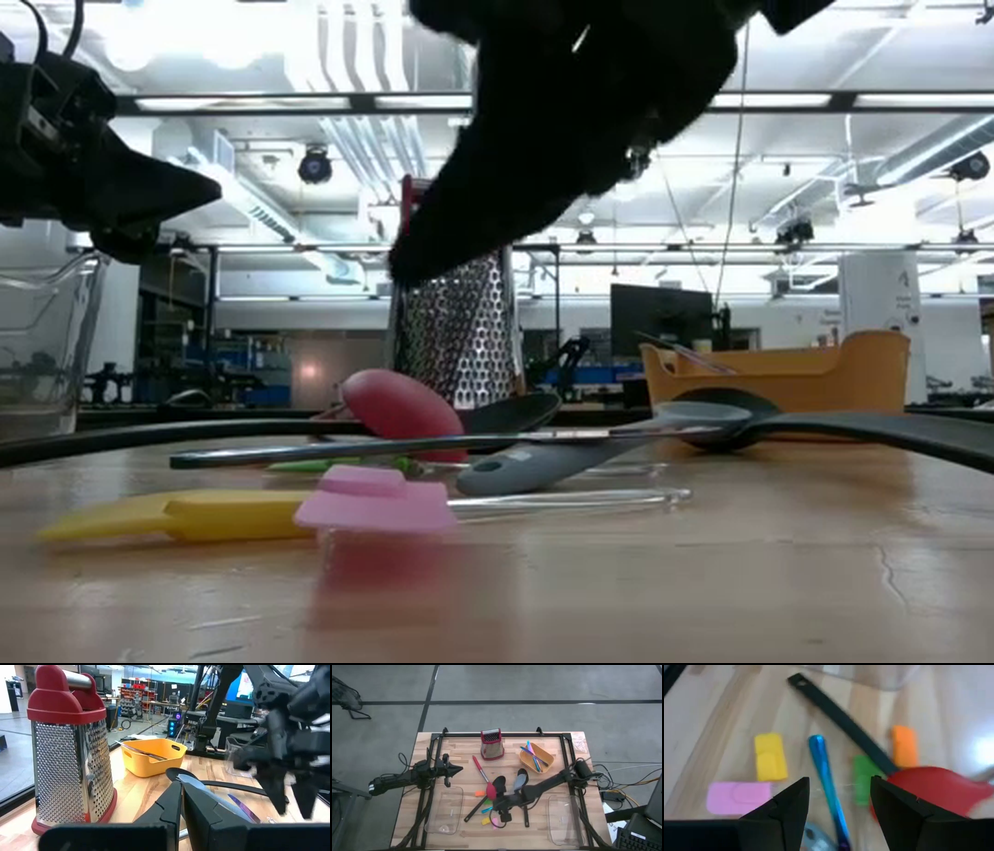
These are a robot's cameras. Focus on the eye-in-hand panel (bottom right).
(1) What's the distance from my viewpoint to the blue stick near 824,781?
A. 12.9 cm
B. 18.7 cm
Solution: B. 18.7 cm
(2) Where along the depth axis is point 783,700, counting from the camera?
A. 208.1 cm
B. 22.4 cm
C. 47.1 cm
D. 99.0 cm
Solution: B. 22.4 cm
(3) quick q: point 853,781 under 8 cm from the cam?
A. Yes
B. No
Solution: B. No
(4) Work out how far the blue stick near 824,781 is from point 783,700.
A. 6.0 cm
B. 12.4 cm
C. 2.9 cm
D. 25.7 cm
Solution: B. 12.4 cm
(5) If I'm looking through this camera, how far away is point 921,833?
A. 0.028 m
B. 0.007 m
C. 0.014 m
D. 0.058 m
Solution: D. 0.058 m
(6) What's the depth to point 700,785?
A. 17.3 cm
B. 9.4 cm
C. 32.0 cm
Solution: A. 17.3 cm
